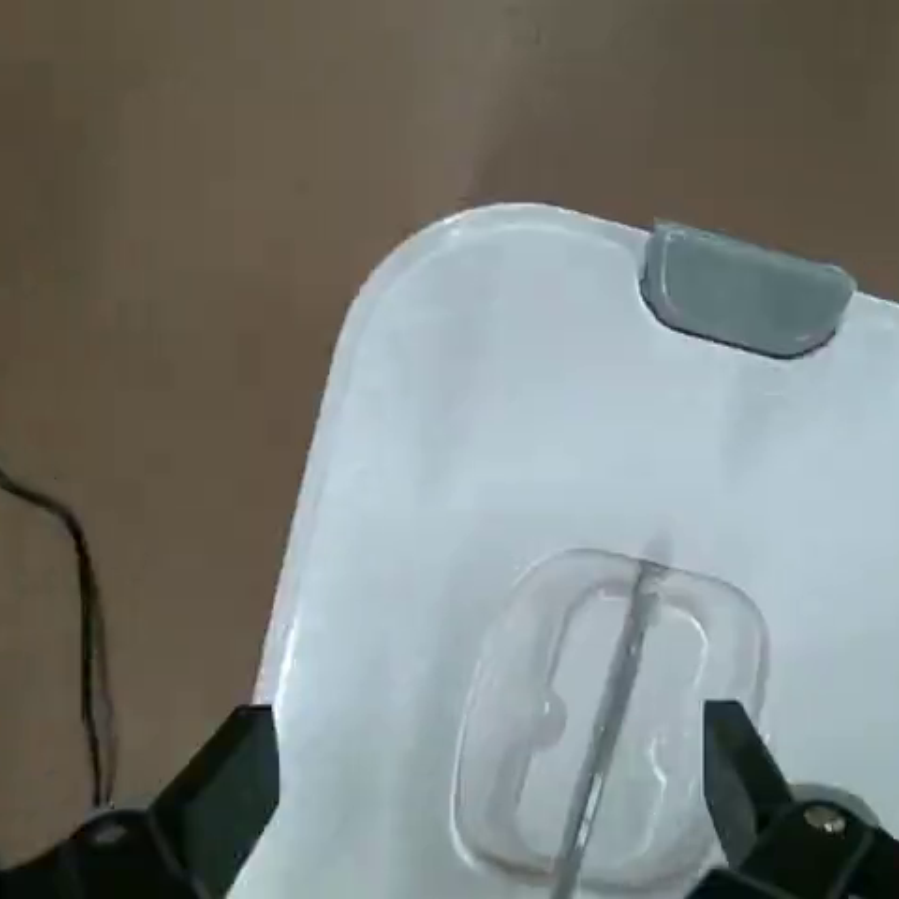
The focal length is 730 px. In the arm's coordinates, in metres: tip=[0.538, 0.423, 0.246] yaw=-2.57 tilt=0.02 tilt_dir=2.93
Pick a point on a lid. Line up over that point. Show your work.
Lid: pixel (581, 506)
Spot straight below the gripper: (507, 584)
Offset right in the picture ≈ 0.025 m
Offset up in the picture ≈ 0.026 m
Picture right, in the arm's axes = (cos(yaw), sin(yaw)) = (cos(-2.57), sin(-2.57)) = (-0.841, -0.541)
Picture up, in the arm's axes = (-sin(yaw), cos(yaw)) = (0.541, -0.841)
Move = offset right * picture right + offset up * picture up = 0.025 * (-0.841, -0.541) + 0.026 * (0.541, -0.841) = (-0.007, -0.035) m
New position = tip + move = (0.538, 0.423) + (-0.007, -0.035) = (0.531, 0.388) m
Distance to move = sqrt((-0.007)^2 + (-0.035)^2) = 0.036 m
Already lined up (within 0.02 m)? 0.036 >= 0.02, so no
